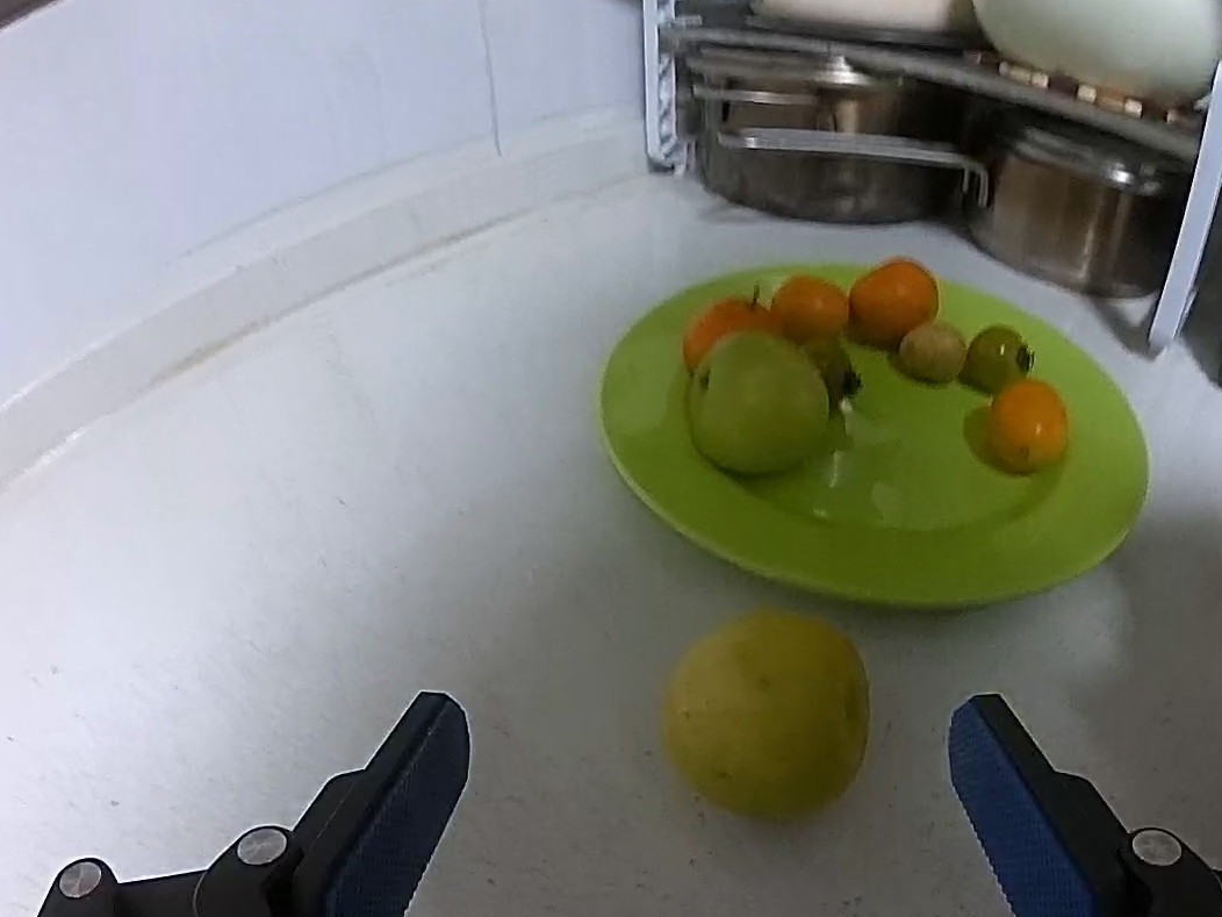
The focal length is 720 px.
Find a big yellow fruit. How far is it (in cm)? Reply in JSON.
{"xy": [771, 700], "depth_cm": 14.7}
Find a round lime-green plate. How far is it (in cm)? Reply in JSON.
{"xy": [900, 511], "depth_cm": 24.1}
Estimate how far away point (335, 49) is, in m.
0.32
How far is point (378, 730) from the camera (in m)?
0.19
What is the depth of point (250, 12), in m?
0.27
